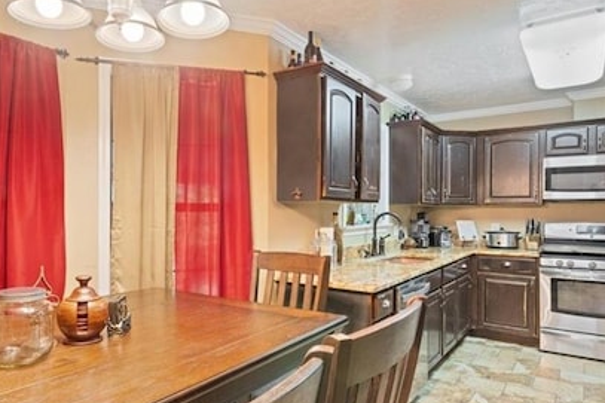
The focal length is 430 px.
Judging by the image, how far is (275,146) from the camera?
3.01 metres

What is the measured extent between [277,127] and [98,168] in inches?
47.7

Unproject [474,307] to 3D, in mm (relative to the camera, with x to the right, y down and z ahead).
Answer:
(1673, 1052, 4496)

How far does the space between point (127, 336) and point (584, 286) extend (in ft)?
13.2

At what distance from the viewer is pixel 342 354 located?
0.79 meters

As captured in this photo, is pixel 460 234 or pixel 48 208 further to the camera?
pixel 460 234

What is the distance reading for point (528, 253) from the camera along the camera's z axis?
4.34m

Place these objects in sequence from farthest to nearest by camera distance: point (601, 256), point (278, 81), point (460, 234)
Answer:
point (460, 234), point (601, 256), point (278, 81)

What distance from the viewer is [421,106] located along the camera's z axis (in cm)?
527

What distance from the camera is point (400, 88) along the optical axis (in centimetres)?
428

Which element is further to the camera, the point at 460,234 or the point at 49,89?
the point at 460,234

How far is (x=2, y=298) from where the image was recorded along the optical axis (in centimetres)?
115

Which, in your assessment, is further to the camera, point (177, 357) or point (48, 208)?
point (48, 208)

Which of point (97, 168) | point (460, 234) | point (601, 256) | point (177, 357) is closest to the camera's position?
point (177, 357)

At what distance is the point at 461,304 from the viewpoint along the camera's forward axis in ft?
13.6

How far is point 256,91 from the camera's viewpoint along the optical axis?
296 cm

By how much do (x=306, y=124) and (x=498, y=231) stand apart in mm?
3303

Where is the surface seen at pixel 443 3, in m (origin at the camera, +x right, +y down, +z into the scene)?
(0.83, -1.19, 2.78)

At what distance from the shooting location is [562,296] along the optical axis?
413cm

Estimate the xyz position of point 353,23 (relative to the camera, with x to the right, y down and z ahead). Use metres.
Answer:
(0.32, -1.19, 3.00)

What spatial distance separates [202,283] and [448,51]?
8.44 feet

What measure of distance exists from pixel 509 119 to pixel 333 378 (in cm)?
526

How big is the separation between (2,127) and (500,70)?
12.7 feet
